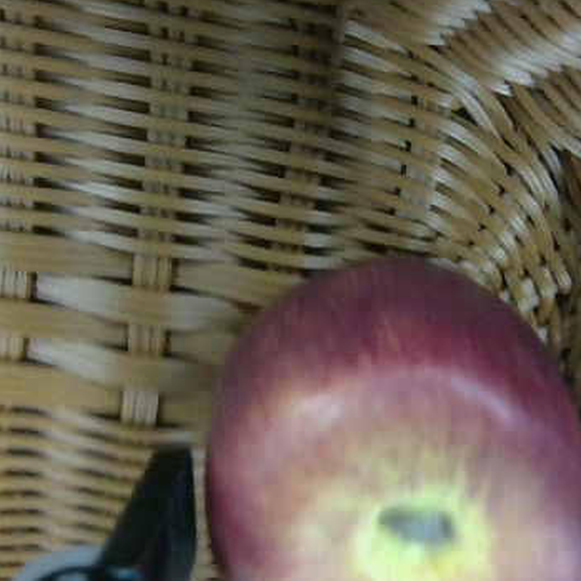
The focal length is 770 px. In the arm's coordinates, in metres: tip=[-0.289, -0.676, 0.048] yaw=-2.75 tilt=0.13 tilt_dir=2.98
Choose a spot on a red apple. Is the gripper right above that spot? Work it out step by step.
Red apple: at (398, 445)
Spot straight below the gripper: (404, 470)
Offset right in the picture ≈ -0.005 m
Offset up in the picture ≈ 0.017 m
Picture right, in the arm's axes = (cos(yaw), sin(yaw)) = (cos(-2.75), sin(-2.75)) = (-0.924, -0.382)
Picture up, in the arm's axes = (-sin(yaw), cos(yaw)) = (0.382, -0.924)
Move = offset right · picture right + offset up · picture up = -0.005 · (-0.924, -0.382) + 0.017 · (0.382, -0.924) = (0.011, -0.014) m
Target = tip + move = (-0.289, -0.676) + (0.011, -0.014) = (-0.278, -0.690) m
Length of the move = √(0.011² + (-0.014)²) = 0.018 m
Lined up (within 0.02 m)? 0.018 < 0.02, so yes
